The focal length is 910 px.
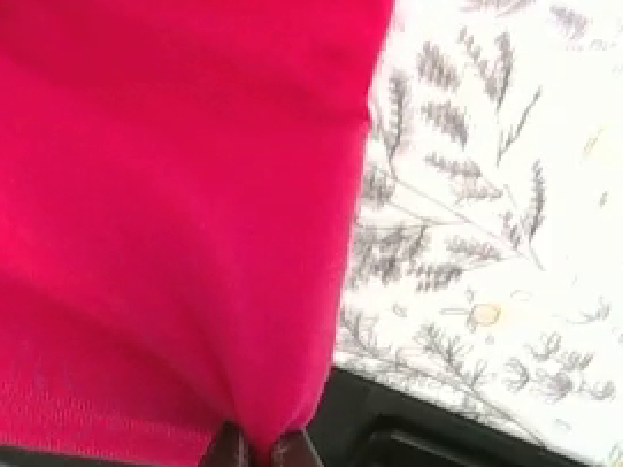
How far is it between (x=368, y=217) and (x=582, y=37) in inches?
3.17

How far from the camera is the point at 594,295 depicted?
290 mm

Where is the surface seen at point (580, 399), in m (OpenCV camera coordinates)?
(0.094, 0.058, 0.316)

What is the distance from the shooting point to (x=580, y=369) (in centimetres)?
30.8

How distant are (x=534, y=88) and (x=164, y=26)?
0.331ft

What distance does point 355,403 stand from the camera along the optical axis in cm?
33.1

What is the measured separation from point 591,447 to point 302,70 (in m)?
0.182

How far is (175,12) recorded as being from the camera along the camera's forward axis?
23.7 centimetres

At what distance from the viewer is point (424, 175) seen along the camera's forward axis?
273 millimetres

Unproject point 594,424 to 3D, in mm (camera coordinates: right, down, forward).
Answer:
(101, 68, 321)

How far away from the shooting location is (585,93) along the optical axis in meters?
0.252

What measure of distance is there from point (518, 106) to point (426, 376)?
4.19 inches

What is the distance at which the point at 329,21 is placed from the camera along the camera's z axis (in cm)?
23.8

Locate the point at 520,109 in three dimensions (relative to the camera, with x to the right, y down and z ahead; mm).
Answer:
(58, -34, 257)

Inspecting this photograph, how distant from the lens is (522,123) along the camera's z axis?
0.852 feet

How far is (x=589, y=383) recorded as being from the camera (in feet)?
1.020
